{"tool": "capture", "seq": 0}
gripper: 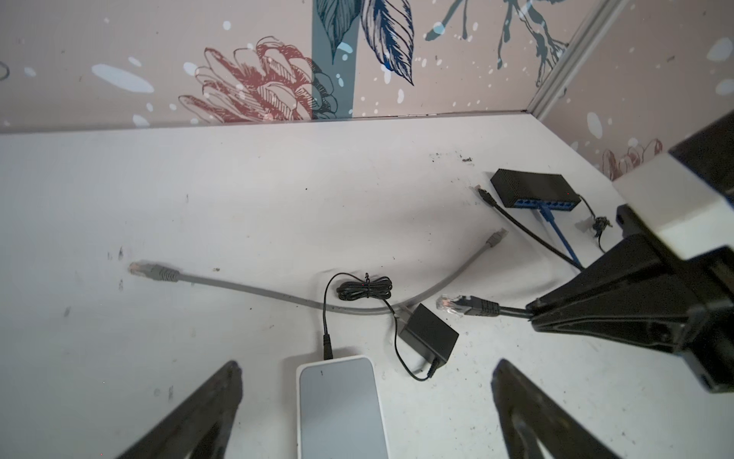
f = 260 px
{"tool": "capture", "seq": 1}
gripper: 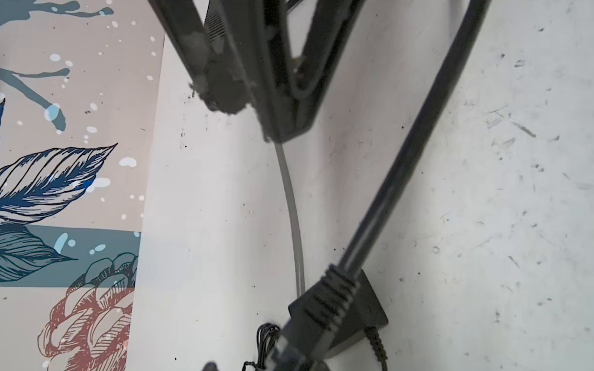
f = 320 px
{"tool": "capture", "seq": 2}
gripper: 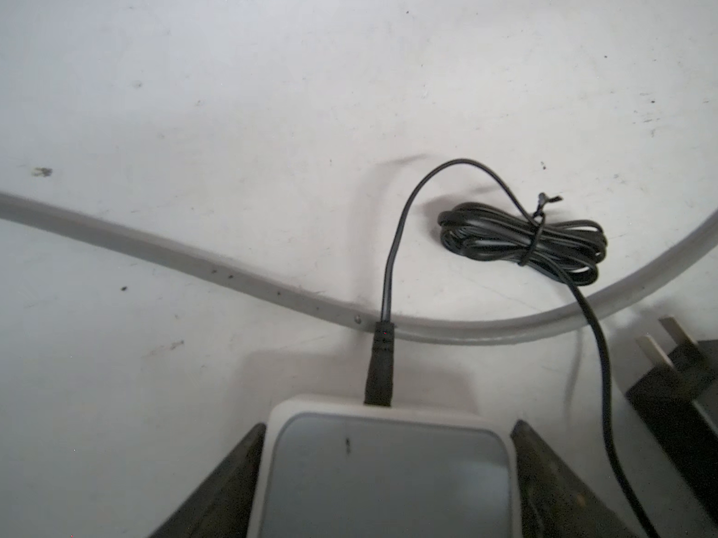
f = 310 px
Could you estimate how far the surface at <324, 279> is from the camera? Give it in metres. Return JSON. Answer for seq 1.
{"answer_m": 0.085}
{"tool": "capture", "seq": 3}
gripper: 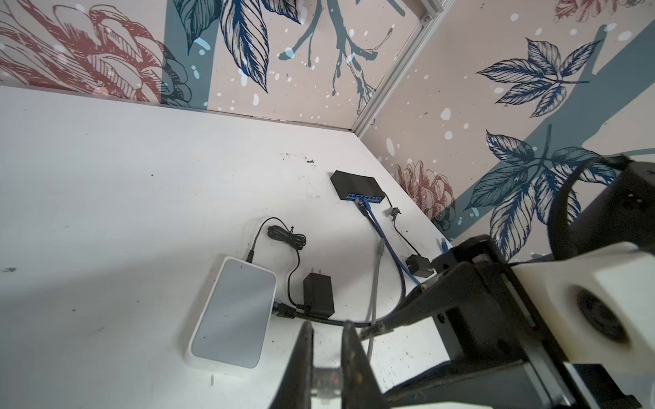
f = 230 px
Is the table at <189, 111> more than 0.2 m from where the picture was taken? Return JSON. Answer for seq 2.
{"answer": false}
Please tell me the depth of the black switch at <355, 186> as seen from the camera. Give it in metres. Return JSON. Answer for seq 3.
{"answer_m": 0.555}
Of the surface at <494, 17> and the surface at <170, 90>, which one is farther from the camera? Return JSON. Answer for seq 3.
{"answer": "surface at <494, 17>"}
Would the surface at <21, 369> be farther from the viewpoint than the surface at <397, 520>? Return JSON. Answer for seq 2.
{"answer": true}
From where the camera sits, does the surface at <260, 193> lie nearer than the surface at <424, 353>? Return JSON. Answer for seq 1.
{"answer": false}
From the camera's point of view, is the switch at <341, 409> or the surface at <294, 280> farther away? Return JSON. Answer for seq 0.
{"answer": "surface at <294, 280>"}
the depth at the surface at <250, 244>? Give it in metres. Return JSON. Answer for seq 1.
{"answer_m": 0.292}
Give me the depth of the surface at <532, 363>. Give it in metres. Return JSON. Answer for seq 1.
{"answer_m": 0.146}
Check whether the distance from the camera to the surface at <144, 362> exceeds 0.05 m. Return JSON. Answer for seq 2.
{"answer": true}
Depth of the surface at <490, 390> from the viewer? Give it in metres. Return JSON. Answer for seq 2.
{"answer_m": 0.101}
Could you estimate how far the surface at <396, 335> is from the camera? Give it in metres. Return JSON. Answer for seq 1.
{"answer_m": 0.187}
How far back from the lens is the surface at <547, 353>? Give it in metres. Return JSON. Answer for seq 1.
{"answer_m": 0.144}
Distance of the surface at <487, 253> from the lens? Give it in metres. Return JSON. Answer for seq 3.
{"answer_m": 0.159}
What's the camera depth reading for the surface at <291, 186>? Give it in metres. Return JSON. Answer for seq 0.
{"answer_m": 0.379}
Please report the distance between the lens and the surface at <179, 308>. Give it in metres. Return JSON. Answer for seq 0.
{"answer_m": 0.253}
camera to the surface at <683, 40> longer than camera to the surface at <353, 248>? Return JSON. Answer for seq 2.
{"answer": true}
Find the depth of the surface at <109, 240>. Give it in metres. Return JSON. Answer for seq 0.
{"answer_m": 0.280}
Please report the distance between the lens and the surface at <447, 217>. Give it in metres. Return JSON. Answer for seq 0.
{"answer_m": 0.404}
